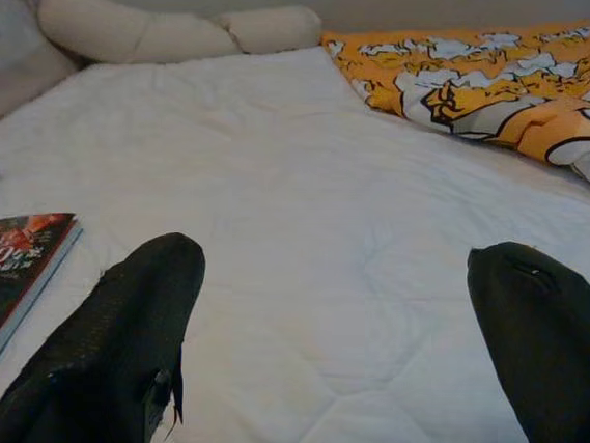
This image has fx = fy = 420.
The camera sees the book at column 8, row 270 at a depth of 43.0 cm.
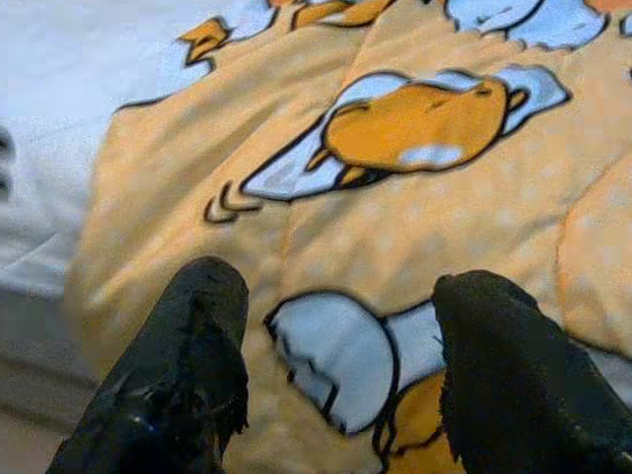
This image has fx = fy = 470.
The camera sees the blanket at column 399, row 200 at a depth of 30.2 cm.
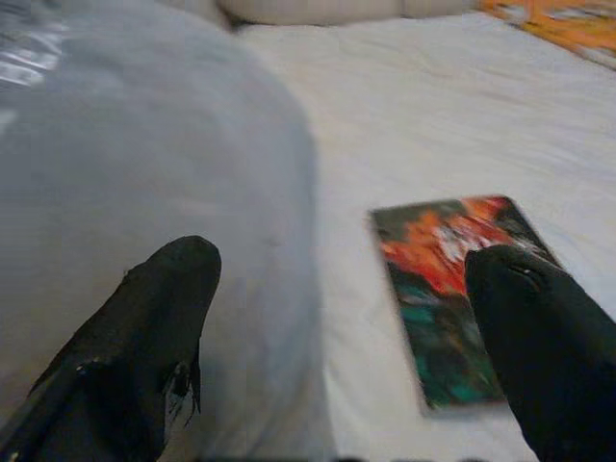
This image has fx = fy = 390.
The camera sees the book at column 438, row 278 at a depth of 34.5 cm.
